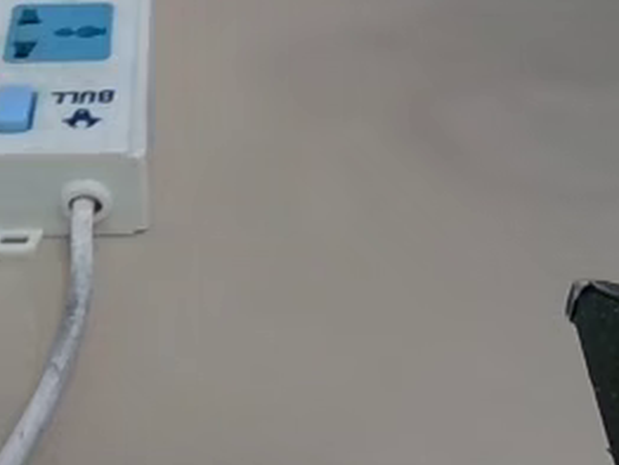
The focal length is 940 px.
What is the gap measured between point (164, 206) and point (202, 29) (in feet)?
0.32

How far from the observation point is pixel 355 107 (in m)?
0.32

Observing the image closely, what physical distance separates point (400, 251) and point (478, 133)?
6.4 cm

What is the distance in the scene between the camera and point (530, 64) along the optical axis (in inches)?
13.83

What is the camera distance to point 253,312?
0.25 meters

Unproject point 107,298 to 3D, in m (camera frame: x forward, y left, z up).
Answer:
(0.251, 0.055, -0.018)

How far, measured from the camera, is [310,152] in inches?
11.96

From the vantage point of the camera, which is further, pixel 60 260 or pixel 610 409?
pixel 60 260

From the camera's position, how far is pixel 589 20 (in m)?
0.38

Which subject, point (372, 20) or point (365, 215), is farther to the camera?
point (372, 20)

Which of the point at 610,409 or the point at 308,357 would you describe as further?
the point at 308,357

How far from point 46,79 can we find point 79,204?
0.04 m

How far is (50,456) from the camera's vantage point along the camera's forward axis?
21.4 centimetres

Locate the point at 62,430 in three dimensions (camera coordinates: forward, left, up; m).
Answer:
(0.219, 0.059, -0.048)

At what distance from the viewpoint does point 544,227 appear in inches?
11.43

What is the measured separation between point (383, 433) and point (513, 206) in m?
0.10

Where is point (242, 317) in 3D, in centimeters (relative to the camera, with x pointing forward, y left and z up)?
(25.2, 1.8, -2.3)

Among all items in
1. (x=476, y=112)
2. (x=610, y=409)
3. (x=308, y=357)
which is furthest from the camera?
(x=476, y=112)

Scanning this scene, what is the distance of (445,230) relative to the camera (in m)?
0.28

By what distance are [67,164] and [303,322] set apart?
0.08 meters

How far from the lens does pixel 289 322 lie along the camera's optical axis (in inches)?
9.94

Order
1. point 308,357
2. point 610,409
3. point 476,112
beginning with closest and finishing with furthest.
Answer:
point 610,409 → point 308,357 → point 476,112

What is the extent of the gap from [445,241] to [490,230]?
0.01 m
